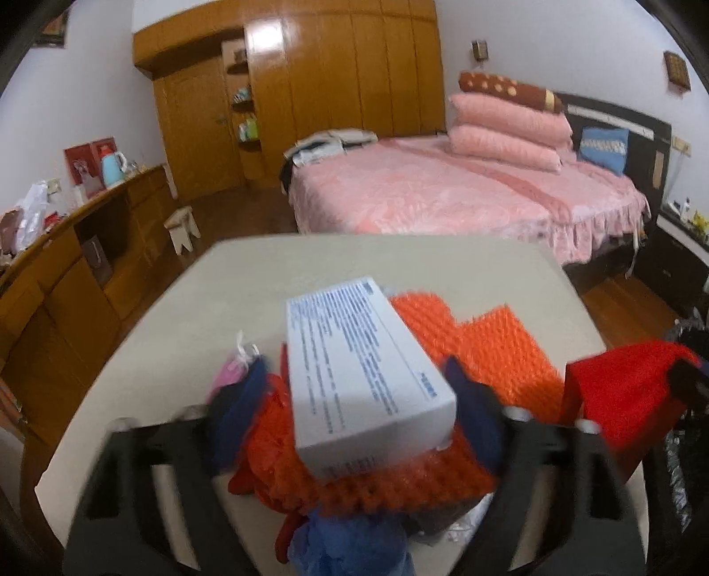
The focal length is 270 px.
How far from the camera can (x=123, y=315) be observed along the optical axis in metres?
1.003

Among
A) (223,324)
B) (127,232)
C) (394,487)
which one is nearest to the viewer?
(394,487)

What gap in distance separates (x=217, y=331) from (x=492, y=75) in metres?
1.510

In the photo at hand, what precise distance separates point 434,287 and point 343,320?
199 millimetres

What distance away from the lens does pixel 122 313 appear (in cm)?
99.7

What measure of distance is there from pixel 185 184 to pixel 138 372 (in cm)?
369.0

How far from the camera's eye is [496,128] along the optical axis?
1.013 m

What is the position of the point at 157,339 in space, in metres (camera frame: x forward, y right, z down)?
(0.271, -0.248, 0.060)

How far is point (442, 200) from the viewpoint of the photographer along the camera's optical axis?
67.4 cm

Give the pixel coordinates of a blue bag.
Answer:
[349, 545]

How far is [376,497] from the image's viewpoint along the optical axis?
0.259 feet

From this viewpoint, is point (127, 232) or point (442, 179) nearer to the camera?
point (442, 179)

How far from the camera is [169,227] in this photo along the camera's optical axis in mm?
1588

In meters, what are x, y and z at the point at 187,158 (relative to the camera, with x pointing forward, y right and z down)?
(2.736, -2.196, -1.720)

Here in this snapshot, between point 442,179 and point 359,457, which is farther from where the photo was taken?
point 442,179

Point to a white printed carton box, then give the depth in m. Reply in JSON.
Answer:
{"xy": [364, 372], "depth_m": 0.100}

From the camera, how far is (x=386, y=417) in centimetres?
8.2

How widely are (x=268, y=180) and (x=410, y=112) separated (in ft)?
6.367

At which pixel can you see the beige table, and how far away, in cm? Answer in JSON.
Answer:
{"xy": [248, 275], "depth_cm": 36.5}

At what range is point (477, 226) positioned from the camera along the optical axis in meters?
0.587
